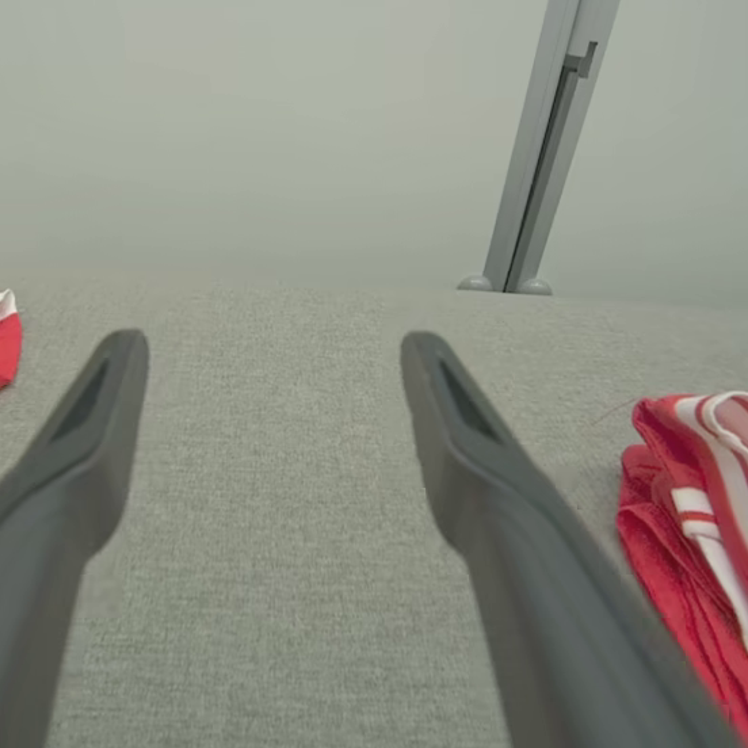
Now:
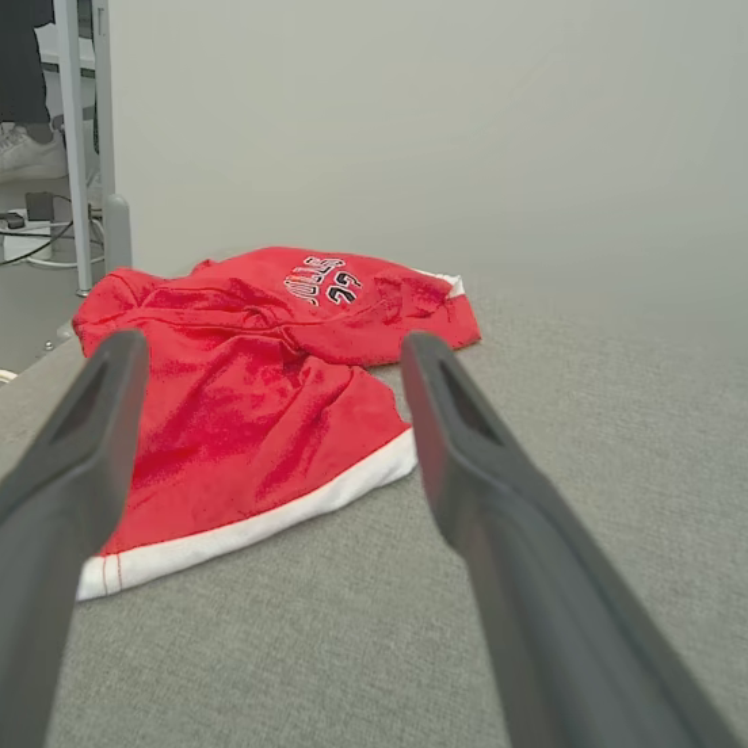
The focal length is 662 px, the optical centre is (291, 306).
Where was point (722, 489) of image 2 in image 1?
[263, 538]
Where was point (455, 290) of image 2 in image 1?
[3, 311]
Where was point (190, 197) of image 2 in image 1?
out of view
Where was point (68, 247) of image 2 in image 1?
out of view
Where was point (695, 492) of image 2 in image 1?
[230, 553]
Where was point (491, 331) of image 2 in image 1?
[37, 361]
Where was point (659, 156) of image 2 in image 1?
[272, 103]
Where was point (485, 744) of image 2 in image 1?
out of view
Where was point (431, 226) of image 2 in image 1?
[57, 209]
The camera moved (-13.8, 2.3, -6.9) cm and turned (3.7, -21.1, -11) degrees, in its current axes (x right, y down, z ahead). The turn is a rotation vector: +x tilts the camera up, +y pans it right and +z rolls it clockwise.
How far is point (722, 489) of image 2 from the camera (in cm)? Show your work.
Same point in image 1: (263, 538)
Lens distortion: small
Without the rotation = (263, 538) rotated by (-3.7, 21.1, 11) degrees = (463, 612)
Parallax in x = 463 - 722 = -259 px
Pixels from centre = 463 - 291 = 172 px
Depth = (focal length * move right - pixels from centre * move ahead) / parallax = (662 * (-13.8) - 172 * (-6.9)) / (-259) = (-9135.6 - (-1186.8)) / (-259) = -7948.8 / (-259) = 30.7 cm
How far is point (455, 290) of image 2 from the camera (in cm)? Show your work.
Same point in image 1: (3, 311)
Lens distortion: small
Without the rotation = (3, 311) rotated by (-3.7, 21.1, 11) degrees = (262, 324)
Parallax in x = 262 - 455 = -193 px
Pixels from centre = 262 - 291 = -29 px
Depth = (focal length * move right - pixels from centre * move ahead) / parallax = (662 * (-13.8) - (-29) * (-6.9)) / (-193) = (-9135.6 - 200.1) / (-193) = -9335.7 / (-193) = 48.4 cm
